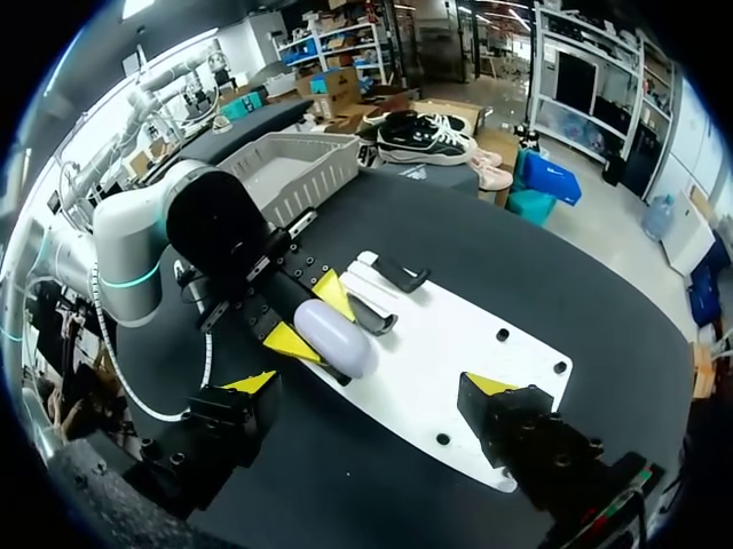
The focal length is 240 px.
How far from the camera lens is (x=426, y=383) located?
0.218 m

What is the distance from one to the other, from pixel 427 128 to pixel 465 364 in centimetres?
64.4

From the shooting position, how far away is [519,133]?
42.89 inches

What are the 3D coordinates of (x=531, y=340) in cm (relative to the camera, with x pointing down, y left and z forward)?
(5.8, -17.5, 21.7)

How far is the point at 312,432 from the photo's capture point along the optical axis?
0.214 meters

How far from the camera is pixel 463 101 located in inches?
101.07

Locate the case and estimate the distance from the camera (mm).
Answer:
(333, 339), 114 mm

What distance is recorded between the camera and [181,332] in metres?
0.311

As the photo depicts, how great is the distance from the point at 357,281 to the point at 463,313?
0.428 feet

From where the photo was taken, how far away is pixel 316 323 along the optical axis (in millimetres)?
119

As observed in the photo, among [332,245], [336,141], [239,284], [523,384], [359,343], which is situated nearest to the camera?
[359,343]

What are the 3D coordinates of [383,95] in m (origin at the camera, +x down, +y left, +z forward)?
(-2.248, -0.137, 2.168)

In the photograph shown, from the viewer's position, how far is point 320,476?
0.187 m

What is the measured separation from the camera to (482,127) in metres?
0.971

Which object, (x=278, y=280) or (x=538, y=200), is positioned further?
(x=538, y=200)

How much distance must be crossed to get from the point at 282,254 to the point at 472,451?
0.240 m

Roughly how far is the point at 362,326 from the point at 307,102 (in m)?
1.409

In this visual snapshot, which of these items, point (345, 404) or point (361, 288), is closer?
point (345, 404)
